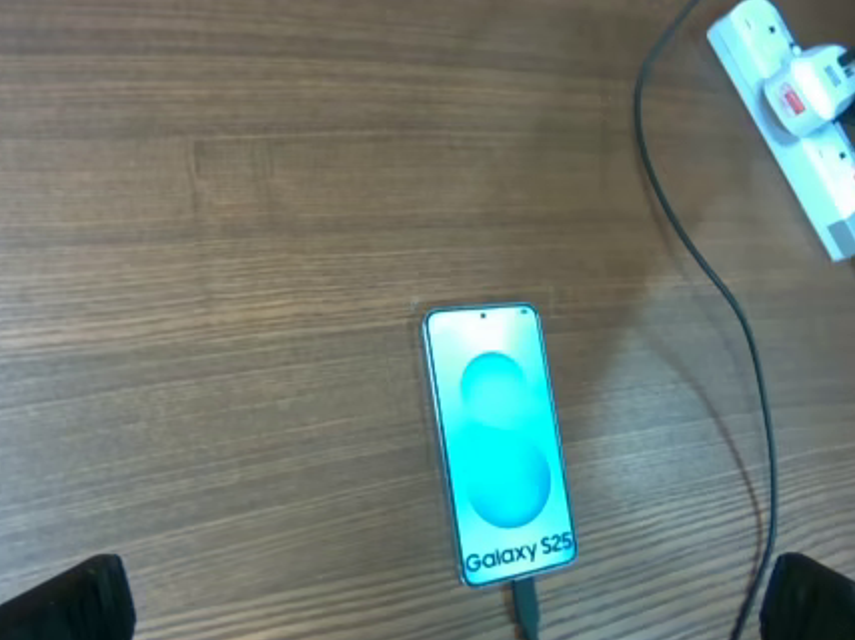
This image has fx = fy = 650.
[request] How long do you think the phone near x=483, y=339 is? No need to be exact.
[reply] It measures roughly 14 centimetres.
